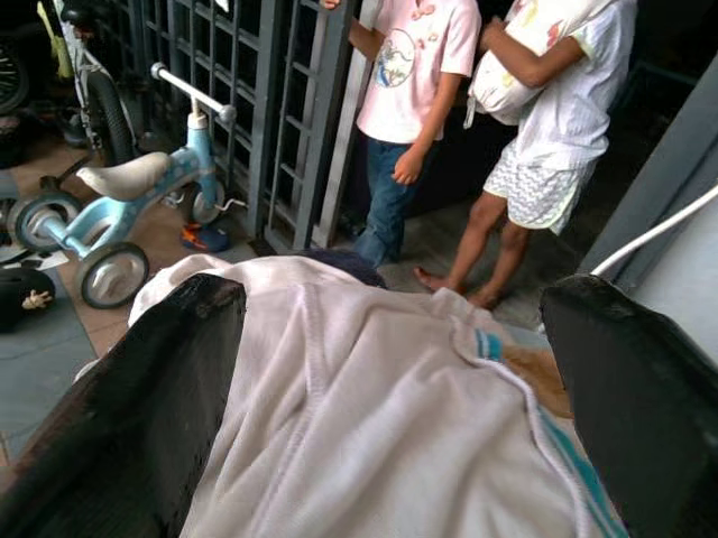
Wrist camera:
The spot at pixel 456,370 sits twenty-two centimetres from the camera.
The camera's distance to the spot at pixel 286,181 comes out to one hundred thirty-eight centimetres.
The image puts the spot at pixel 394,108 at a depth of one hundred twelve centimetres.
From the viewpoint of this photo, the spot at pixel 494,399 is twenty-one centimetres away.
